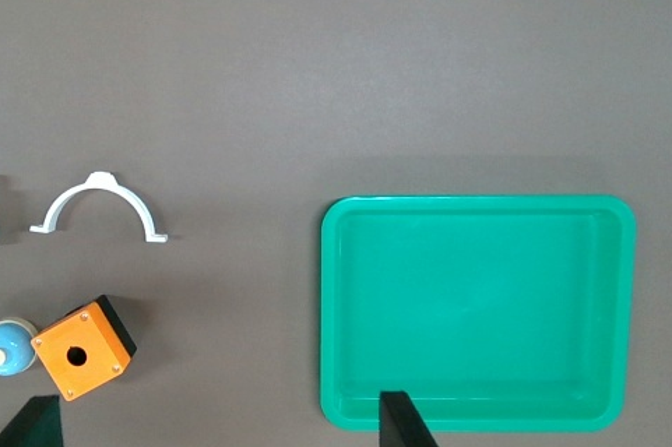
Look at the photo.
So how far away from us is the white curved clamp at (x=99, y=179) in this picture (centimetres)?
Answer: ~59.4 centimetres
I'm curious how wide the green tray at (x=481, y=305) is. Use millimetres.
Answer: ~329 millimetres
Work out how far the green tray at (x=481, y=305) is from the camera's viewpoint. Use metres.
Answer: ~0.606 metres
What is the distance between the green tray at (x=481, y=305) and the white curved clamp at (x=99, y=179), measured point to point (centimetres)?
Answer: ~44.8 centimetres
